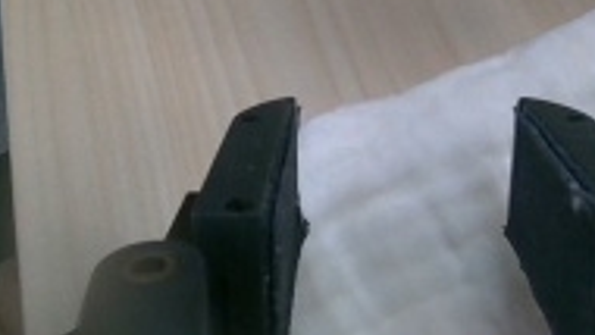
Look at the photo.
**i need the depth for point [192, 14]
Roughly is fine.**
roughly 178 millimetres

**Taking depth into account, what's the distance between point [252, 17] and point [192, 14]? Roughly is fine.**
roughly 17 millimetres

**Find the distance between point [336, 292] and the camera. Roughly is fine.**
roughly 137 millimetres

